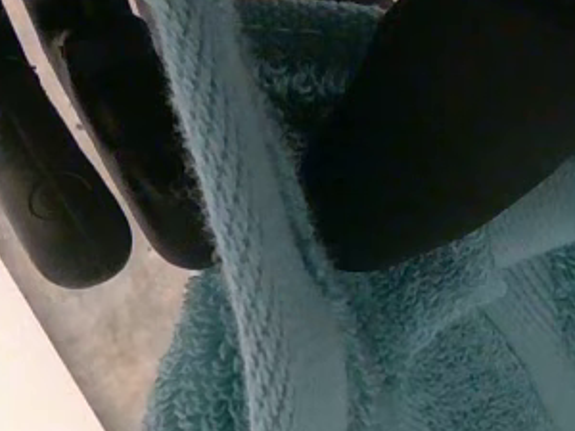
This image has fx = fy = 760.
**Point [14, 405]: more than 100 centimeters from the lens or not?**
nope

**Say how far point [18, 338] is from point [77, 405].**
around 7.6 centimeters

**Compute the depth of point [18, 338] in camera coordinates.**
around 62.1 centimeters

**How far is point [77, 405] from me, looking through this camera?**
around 63.3 centimeters

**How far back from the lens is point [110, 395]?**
around 66.1 centimeters

